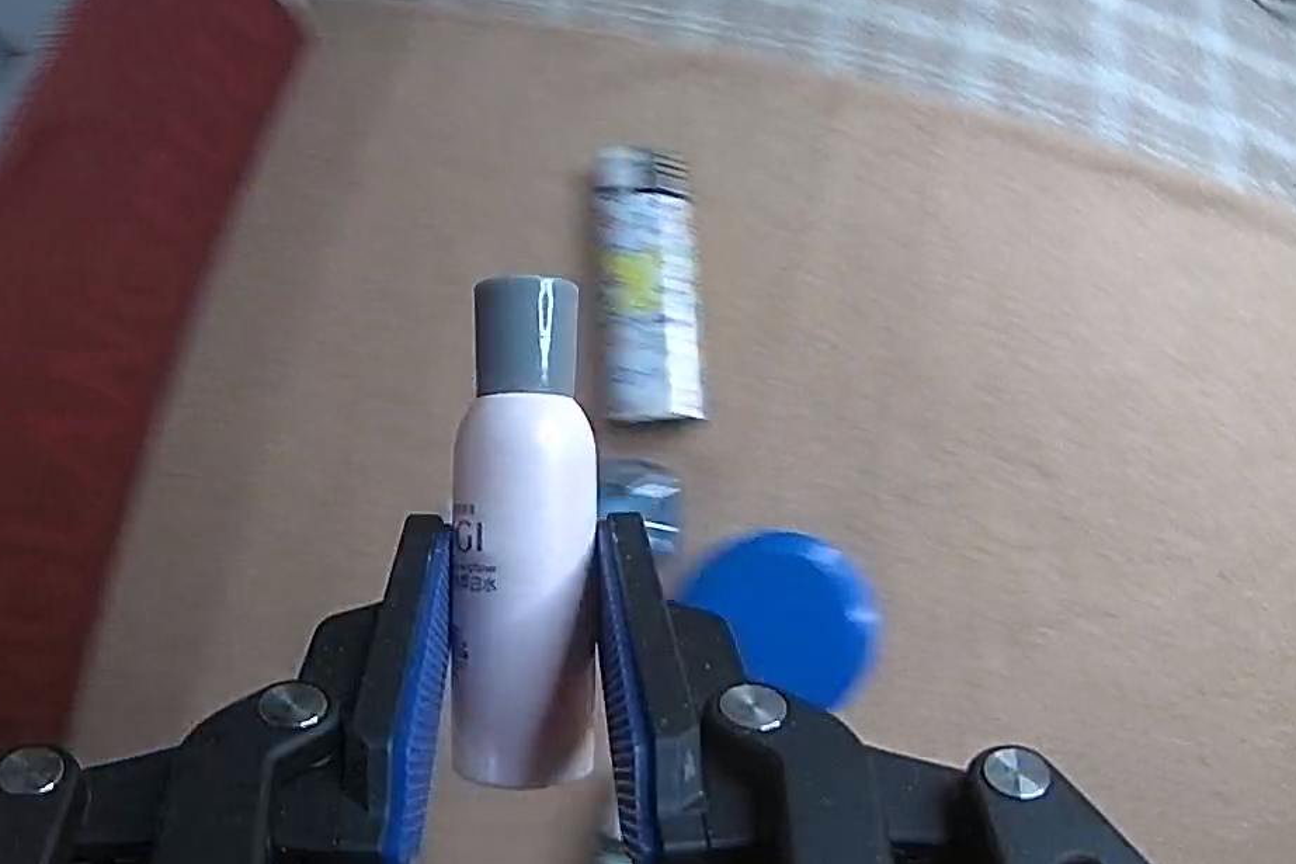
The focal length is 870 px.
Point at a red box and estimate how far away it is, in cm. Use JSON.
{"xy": [13, 353], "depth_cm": 19.9}
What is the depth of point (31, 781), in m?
0.063
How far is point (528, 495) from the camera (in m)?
0.112
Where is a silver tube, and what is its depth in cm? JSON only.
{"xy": [645, 297], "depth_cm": 23.1}
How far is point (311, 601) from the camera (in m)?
0.228
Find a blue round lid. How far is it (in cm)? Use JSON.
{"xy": [785, 614], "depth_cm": 18.8}
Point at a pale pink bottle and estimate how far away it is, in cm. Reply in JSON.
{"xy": [525, 579], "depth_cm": 11.0}
